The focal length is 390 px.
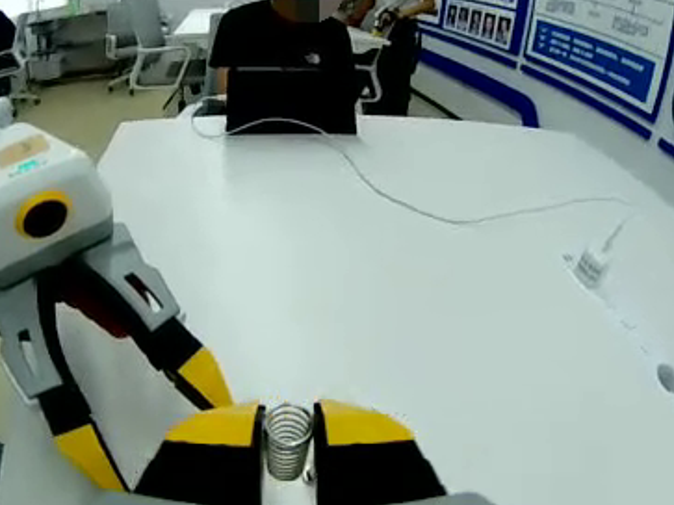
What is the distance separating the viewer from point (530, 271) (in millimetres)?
417

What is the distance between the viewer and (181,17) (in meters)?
3.610

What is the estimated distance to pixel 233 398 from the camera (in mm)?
254

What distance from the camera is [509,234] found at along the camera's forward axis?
47.3cm

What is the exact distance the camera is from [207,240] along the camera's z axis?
38.6 centimetres

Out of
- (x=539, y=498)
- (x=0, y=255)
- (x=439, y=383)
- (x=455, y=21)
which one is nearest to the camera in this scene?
(x=0, y=255)

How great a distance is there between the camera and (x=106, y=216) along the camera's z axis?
6.75 inches

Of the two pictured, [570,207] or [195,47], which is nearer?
[570,207]

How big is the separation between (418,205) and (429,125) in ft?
1.164

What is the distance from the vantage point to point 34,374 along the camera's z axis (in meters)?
0.137

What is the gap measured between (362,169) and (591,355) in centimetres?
39.4

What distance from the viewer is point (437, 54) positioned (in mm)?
3478

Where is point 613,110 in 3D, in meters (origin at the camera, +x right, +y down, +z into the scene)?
(1.680, -0.779, 1.785)

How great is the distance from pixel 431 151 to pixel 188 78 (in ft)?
5.901

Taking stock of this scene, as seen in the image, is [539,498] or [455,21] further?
[455,21]

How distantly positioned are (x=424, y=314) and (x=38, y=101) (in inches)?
169.22

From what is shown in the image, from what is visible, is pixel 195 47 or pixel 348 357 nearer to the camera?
pixel 348 357

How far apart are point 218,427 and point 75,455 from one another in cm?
10.9

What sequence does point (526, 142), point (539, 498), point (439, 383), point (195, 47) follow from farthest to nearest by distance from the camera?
point (195, 47) → point (526, 142) → point (439, 383) → point (539, 498)

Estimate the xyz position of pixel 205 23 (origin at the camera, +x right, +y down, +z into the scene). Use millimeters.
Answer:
(-815, -1463, 2081)

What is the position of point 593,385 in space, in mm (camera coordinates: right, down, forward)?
(241, 127, 293)

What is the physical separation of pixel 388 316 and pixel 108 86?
3999 mm

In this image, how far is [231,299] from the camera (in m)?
0.327
